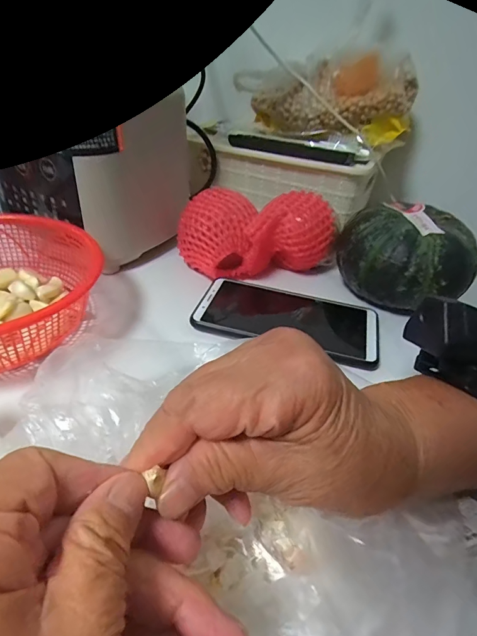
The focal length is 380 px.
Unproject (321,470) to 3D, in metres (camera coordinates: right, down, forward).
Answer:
(0.030, 0.054, 0.135)

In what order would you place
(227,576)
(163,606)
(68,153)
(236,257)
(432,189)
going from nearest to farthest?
(163,606)
(227,576)
(68,153)
(236,257)
(432,189)

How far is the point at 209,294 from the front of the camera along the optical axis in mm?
346

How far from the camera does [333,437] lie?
132 mm

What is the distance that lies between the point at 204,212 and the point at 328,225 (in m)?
0.122

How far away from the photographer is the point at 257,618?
6.26 inches

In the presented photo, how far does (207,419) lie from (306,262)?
0.952 feet

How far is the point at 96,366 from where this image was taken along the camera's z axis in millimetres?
213

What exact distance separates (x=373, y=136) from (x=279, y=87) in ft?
0.418

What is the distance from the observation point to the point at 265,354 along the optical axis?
0.142 m

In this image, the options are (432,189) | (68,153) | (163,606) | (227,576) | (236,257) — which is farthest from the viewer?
(432,189)

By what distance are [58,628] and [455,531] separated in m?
0.175

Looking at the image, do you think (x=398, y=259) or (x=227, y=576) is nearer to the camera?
(x=227, y=576)

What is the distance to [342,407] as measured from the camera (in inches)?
5.29

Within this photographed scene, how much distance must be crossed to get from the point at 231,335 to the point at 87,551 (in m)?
0.216

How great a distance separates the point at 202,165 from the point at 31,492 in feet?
1.405

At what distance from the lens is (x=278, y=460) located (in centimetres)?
13.8

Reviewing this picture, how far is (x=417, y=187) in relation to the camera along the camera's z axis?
0.515 metres

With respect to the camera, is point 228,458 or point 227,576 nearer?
point 228,458

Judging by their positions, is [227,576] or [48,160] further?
[48,160]

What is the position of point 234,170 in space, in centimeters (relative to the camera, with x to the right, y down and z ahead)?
(-0.5, -17.7, 45.5)

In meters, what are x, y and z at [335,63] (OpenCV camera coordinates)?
(0.105, -0.276, 0.413)

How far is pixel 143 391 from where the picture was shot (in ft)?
0.703
